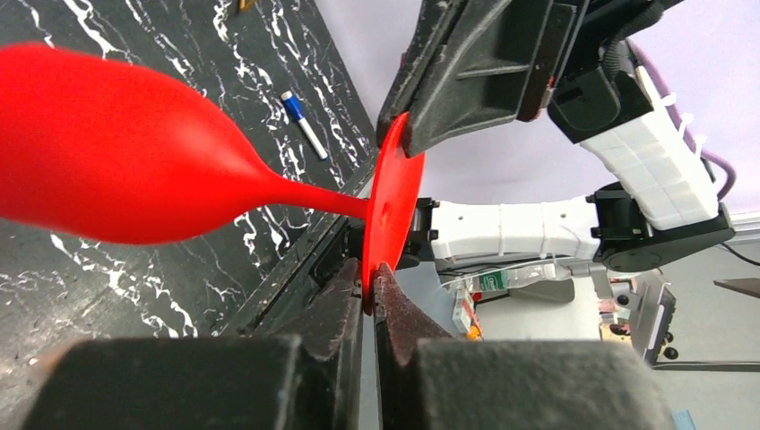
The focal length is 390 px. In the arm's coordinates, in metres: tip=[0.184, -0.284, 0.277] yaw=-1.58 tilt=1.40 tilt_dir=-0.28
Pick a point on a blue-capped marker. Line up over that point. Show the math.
Blue-capped marker: at (289, 98)
Going straight down, the gripper lands at: (62, 312)
Gap right in the image ≈ 0.180 m
Gap up in the image ≈ 0.306 m
Image right, in the arm's axes = (cos(yaw), sin(yaw)) = (cos(-1.58), sin(-1.58)) = (-0.009, -1.000)
Image up, in the arm's axes = (-sin(yaw), cos(yaw)) = (1.000, -0.009)
Move = gap right × image right + gap up × image up = 0.180 × (-0.009, -1.000) + 0.306 × (1.000, -0.009) = (0.304, -0.183) m
Target = tip + move = (0.184, -0.284) + (0.304, -0.183) = (0.488, -0.467) m
Distance to move = √(0.304² + (-0.183)²) = 0.355 m
Lined up to begin with (within 0.02 m)? 0.355 ≥ 0.02, so no
